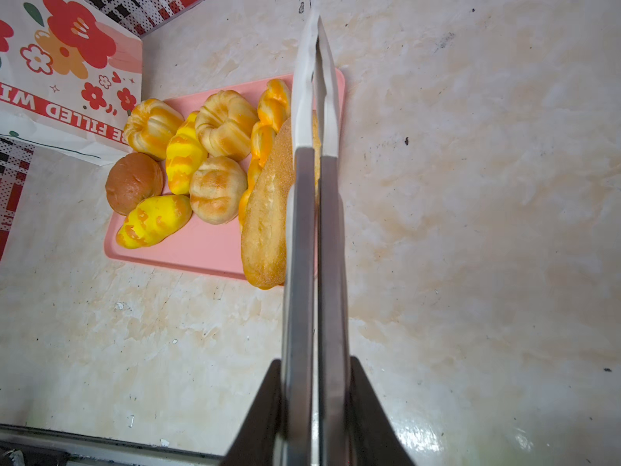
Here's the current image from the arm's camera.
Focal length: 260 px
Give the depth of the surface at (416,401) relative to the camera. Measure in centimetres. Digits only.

22.4

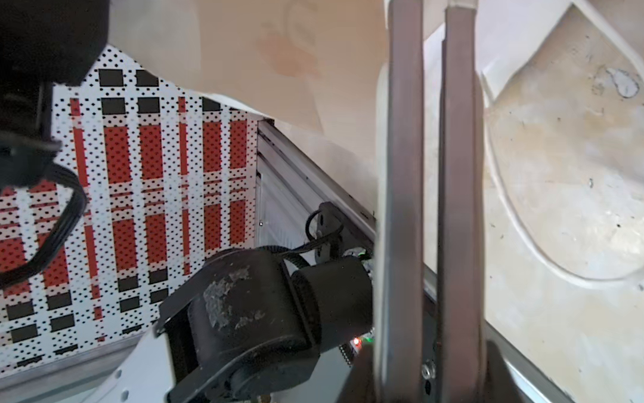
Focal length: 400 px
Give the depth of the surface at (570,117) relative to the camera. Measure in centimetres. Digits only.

17.4

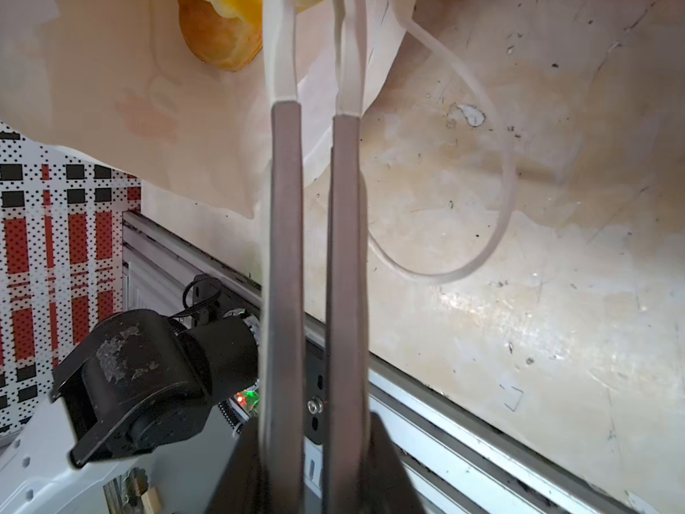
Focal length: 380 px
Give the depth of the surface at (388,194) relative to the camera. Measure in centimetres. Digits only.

24.9

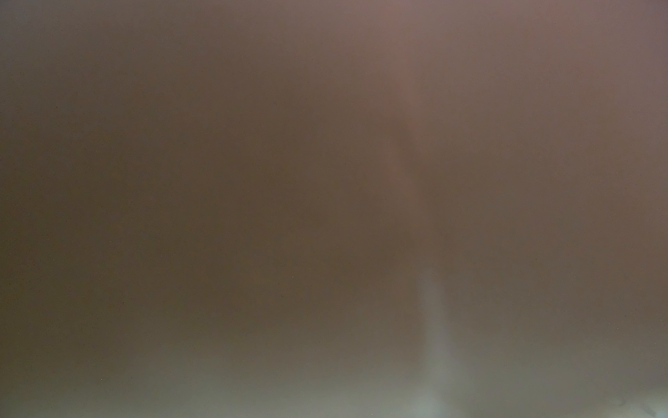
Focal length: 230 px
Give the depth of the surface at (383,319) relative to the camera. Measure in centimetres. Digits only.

4.7

